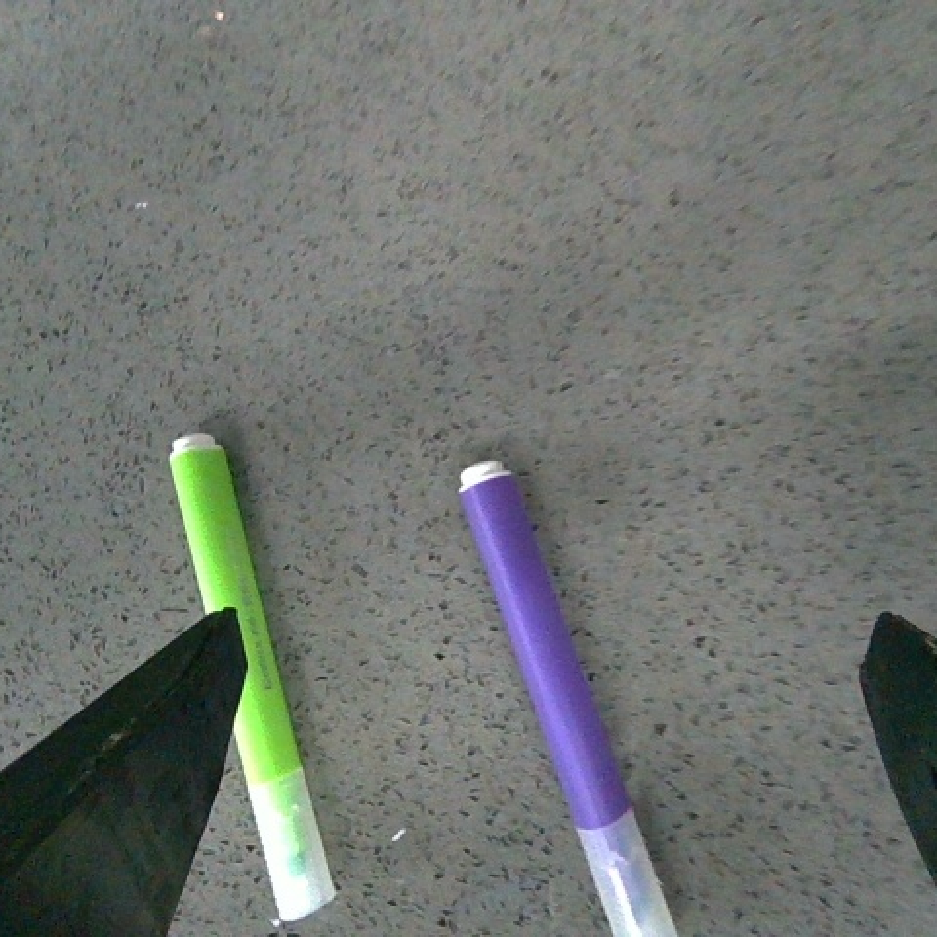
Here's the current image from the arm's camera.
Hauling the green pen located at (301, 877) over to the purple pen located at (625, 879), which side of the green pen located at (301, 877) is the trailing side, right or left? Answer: left
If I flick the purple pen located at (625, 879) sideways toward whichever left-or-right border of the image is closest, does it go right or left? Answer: right
